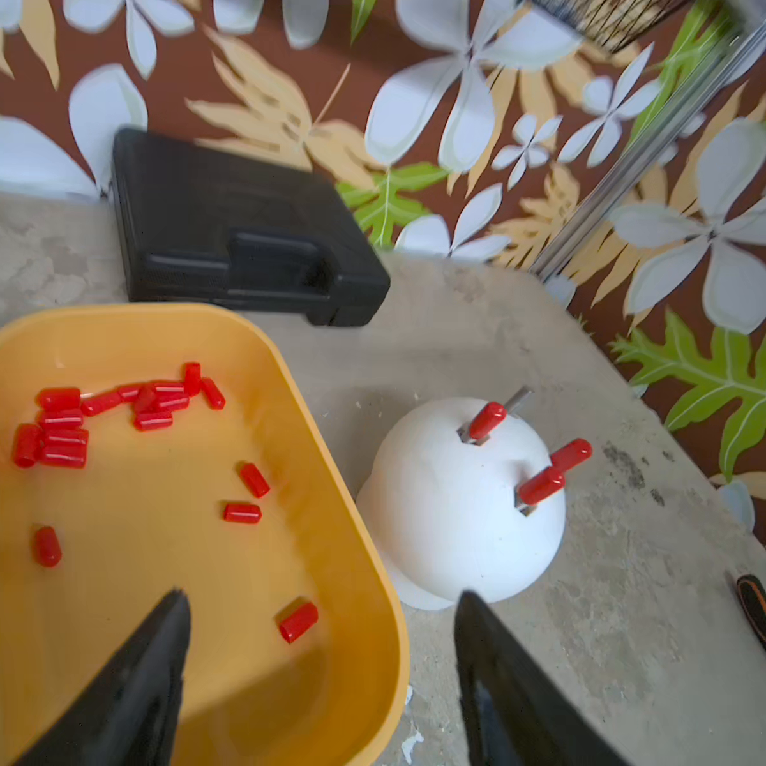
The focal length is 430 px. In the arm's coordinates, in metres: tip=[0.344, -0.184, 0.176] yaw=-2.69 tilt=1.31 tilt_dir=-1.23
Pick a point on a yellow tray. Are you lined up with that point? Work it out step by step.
Yellow tray: pixel (277, 703)
Where the gripper would land, going straight down: (193, 748)
Gap right in the image ≈ 0.039 m
Gap up in the image ≈ 0.019 m
Image right, in the arm's axes = (cos(yaw), sin(yaw)) = (cos(-2.69), sin(-2.69)) = (-0.900, -0.436)
Image up, in the arm's axes = (-sin(yaw), cos(yaw)) = (0.436, -0.900)
Move = gap right · image right + gap up · image up = 0.039 · (-0.900, -0.436) + 0.019 · (0.436, -0.900) = (-0.027, -0.034) m
Goal = tip + move = (0.344, -0.184) + (-0.027, -0.034) = (0.317, -0.218) m
Length of the move = √((-0.027)² + (-0.034)²) = 0.043 m
Lined up (within 0.02 m)? 0.043 ≥ 0.02, so no
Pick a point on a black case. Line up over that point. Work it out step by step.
Black case: pixel (239, 232)
Where the gripper would land, going straight down: (193, 748)
Gap right in the image ≈ -0.042 m (as if seen from straight overhead; perspective puts the point's pixel right of the landing spot)
Gap up in the image ≈ 0.303 m
Image right, in the arm's axes = (cos(yaw), sin(yaw)) = (cos(-2.69), sin(-2.69)) = (-0.900, -0.436)
Image up, in the arm's axes = (-sin(yaw), cos(yaw)) = (0.436, -0.900)
Move = gap right · image right + gap up · image up = -0.042 · (-0.900, -0.436) + 0.303 · (0.436, -0.900) = (0.170, -0.254) m
Goal = tip + move = (0.344, -0.184) + (0.170, -0.254) = (0.514, -0.438) m
Length of the move = √(0.170² + (-0.254)²) = 0.306 m
Lined up to begin with (within 0.02 m)? 0.306 ≥ 0.02, so no
